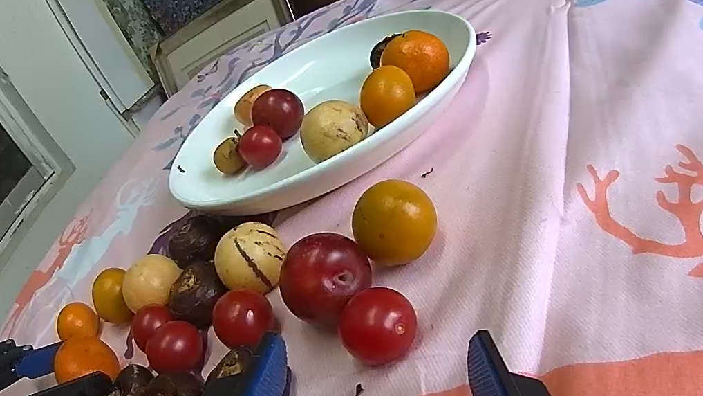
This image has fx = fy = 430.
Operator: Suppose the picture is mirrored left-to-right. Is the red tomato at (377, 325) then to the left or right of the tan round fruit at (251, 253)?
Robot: left
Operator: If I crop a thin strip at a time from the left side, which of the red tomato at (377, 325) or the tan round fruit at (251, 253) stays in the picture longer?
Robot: the red tomato
